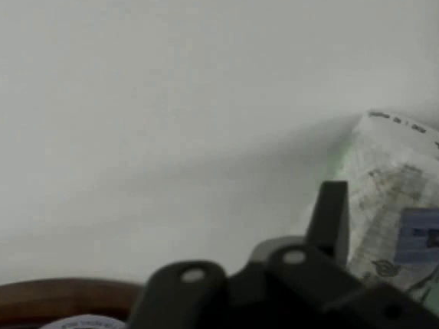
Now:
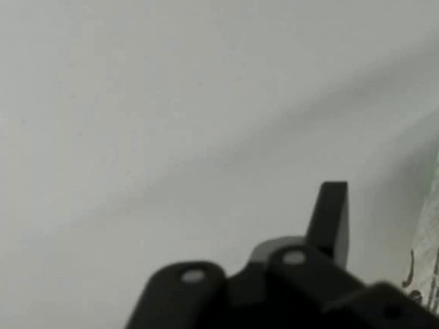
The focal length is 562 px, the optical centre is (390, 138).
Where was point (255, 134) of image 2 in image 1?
[168, 84]
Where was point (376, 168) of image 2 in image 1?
[270, 153]
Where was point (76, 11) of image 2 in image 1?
out of view
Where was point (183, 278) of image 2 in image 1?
on the gripper
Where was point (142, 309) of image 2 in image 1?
on the gripper
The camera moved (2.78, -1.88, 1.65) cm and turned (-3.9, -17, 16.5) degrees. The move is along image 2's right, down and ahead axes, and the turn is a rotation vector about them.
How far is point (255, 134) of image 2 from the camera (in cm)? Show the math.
In image 1: (168, 84)
Lens distortion: small
With the camera's turn undone = (168, 84) rotated by (3.9, 17, -16.5) degrees = (332, 89)
Disparity in x = 332 − 255 = 77 px
Pixels from centre = 332 − 390 = -58 px
Depth = (focal length × move right − pixels from centre × move ahead) ÷ disparity = (562 × 2.78 − (-58) × 1.65) ÷ 77 = (1562.36 − (-95.7)) ÷ 77 = 1658.06 ÷ 77 = 21.5 cm
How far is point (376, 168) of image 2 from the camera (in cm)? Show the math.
In image 1: (270, 153)
Lens distortion: small
With the camera's turn undone = (270, 153) rotated by (3.9, 17, -16.5) degrees = (440, 124)
Disparity in x = 440 − 376 = 64 px
Pixels from centre = 440 − 390 = 50 px
Depth = (focal length × move right − pixels from centre × move ahead) ÷ disparity = (562 × 2.78 − 50 × 1.65) ÷ 64 = (1562.36 − 82.5) ÷ 64 = 1479.86 ÷ 64 = 23.1 cm
